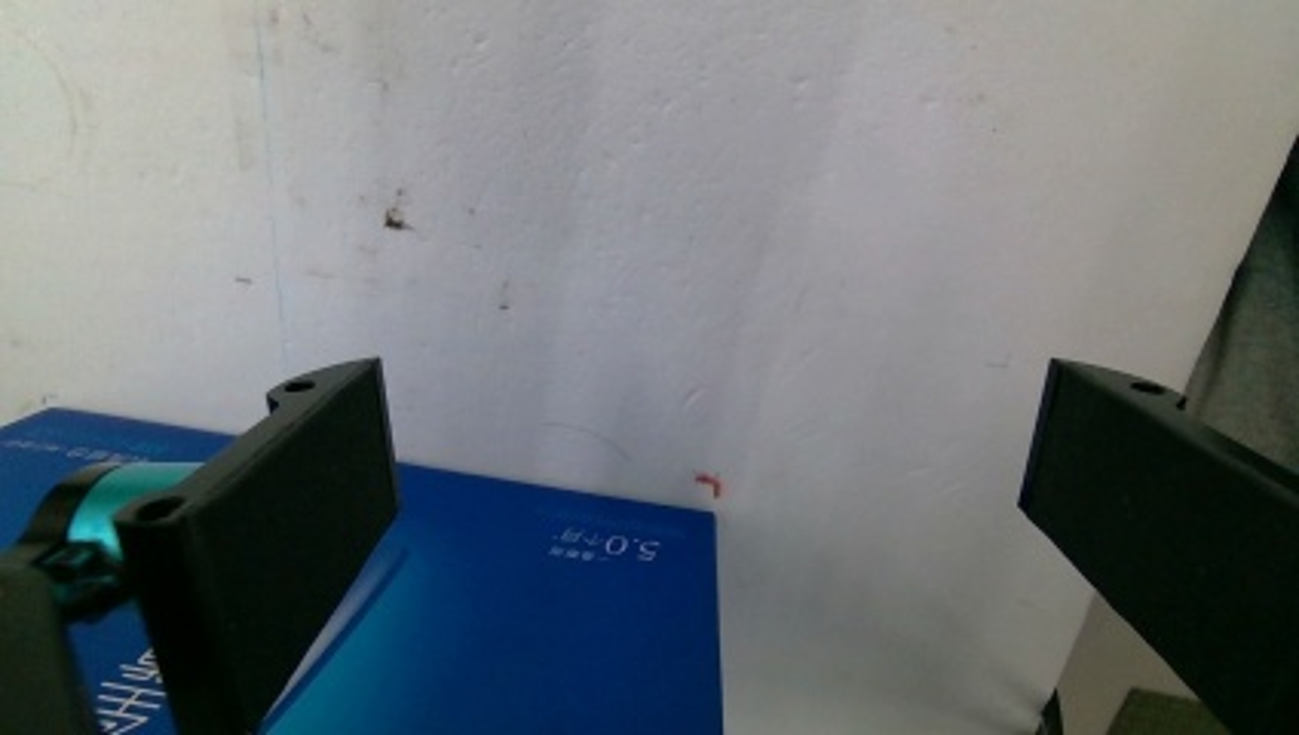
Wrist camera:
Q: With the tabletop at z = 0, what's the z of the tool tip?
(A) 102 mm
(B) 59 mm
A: (A)
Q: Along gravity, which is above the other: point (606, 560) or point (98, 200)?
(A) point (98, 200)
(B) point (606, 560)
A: (B)
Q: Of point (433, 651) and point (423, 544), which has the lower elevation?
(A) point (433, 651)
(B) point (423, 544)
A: (B)
